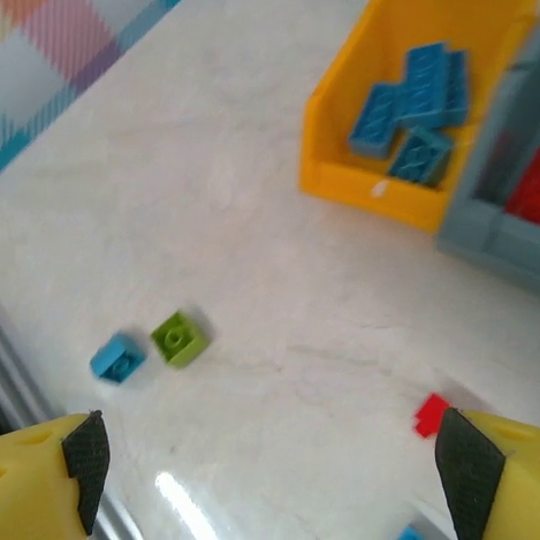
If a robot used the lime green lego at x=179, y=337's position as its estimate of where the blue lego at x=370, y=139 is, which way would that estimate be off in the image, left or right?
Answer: Left
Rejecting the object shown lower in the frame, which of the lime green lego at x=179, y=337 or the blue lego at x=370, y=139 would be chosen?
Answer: The blue lego
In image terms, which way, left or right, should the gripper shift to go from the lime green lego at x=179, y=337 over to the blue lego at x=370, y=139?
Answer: Right
